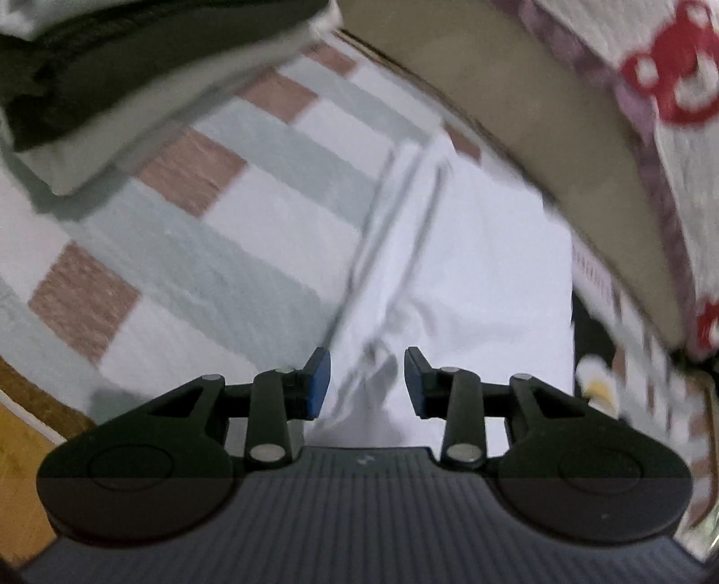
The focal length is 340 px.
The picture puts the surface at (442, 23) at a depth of thirty-six centimetres.
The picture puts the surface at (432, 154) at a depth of thirty-three centimetres.
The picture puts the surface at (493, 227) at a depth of thirty-two centimetres.
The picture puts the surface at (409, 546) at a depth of four centimetres.
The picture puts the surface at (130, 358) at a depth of sixteen centimetres.
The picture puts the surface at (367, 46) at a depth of forty-two centimetres.
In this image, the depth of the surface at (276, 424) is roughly seven centimetres.
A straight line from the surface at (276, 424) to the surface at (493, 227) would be thirty-one centimetres long.
